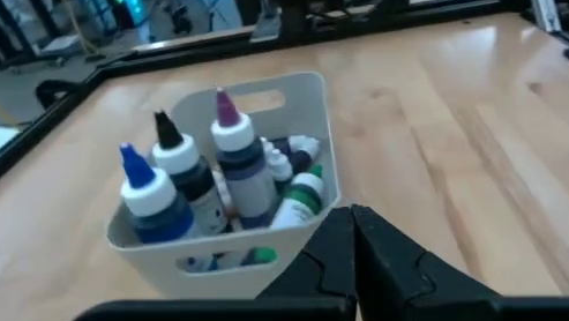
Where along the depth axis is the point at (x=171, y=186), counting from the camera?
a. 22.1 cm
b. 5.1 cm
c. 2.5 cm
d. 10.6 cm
a

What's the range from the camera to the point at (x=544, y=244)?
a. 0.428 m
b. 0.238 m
b

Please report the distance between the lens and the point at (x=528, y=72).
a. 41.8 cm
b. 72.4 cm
a

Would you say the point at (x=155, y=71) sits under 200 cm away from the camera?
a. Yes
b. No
a

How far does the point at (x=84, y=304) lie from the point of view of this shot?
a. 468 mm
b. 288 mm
b

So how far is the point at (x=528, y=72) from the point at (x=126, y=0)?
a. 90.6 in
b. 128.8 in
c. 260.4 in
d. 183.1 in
d

